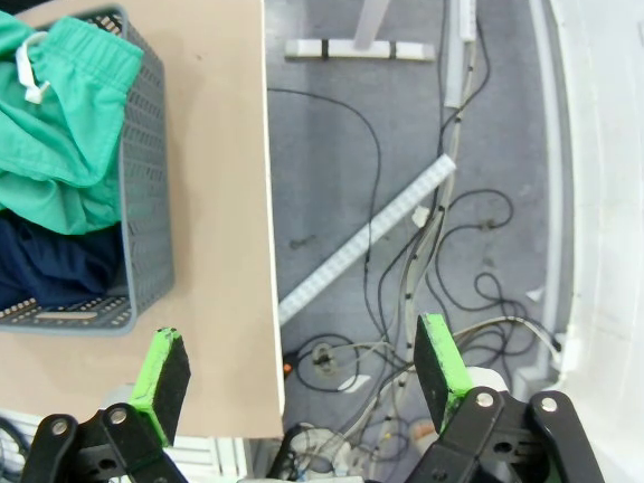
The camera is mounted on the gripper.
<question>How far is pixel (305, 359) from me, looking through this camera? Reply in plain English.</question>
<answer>In this image, the depth of pixel (305, 359) is roughly 1212 mm.</answer>
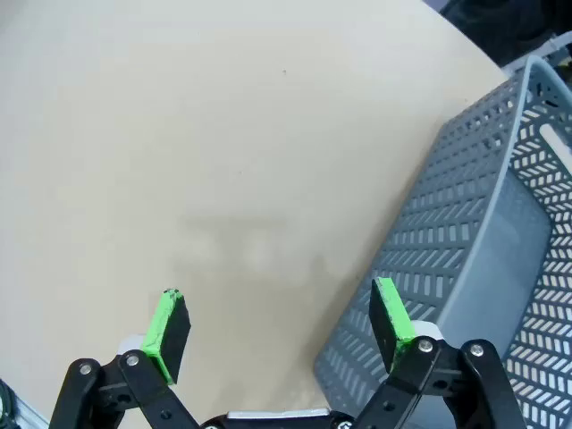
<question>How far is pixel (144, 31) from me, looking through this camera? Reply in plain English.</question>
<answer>In this image, the depth of pixel (144, 31) is roughly 253 mm.</answer>
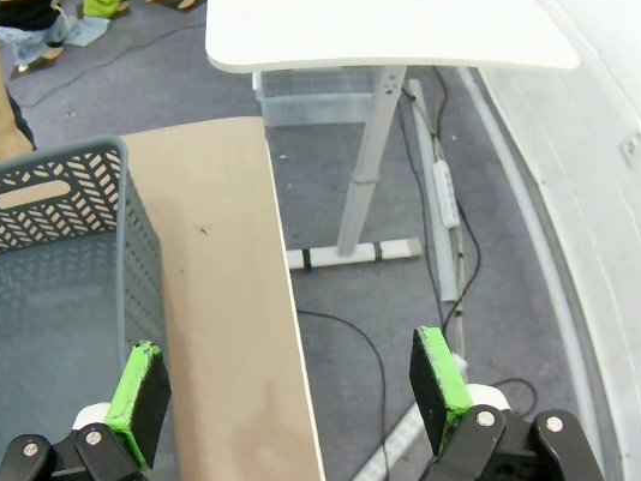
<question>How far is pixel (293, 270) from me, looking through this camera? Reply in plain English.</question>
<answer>In this image, the depth of pixel (293, 270) is roughly 1161 mm.</answer>
